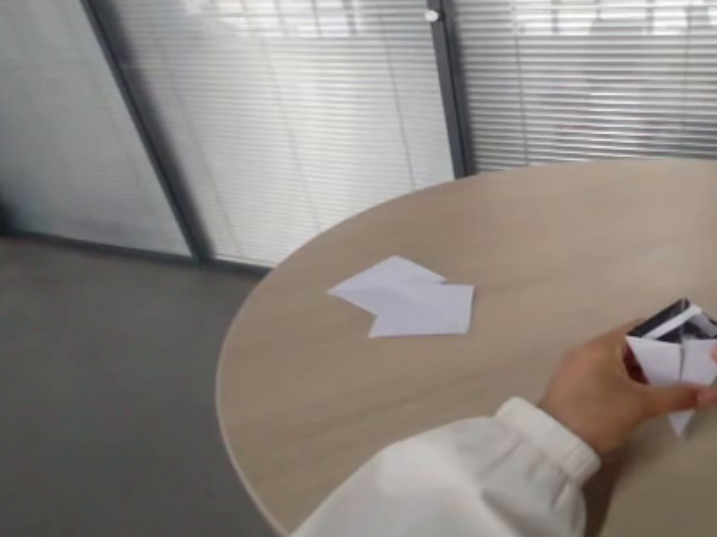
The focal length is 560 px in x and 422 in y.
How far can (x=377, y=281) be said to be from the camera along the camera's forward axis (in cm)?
64.4

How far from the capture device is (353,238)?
76.8cm

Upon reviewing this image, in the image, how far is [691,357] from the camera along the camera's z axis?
0.32 metres

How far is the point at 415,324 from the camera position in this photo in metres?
0.55

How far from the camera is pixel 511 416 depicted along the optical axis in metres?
0.33

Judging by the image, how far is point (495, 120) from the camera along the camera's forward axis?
136.3 centimetres

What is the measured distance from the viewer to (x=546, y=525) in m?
0.29

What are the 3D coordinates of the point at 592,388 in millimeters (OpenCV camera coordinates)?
(130, 93, 322)

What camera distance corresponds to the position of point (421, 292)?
1.980 ft

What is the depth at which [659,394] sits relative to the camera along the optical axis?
32.2 cm
